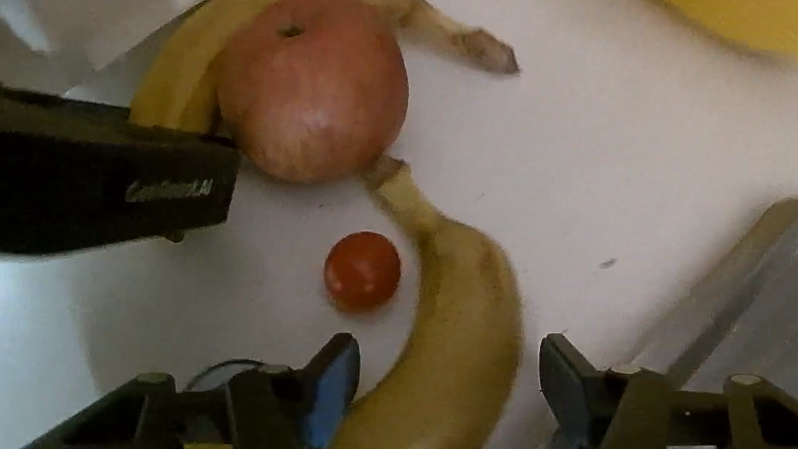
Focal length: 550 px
**is the tomato seen at column 363, row 267 thinner than 0.056 meters across
(yes/no)**
Yes

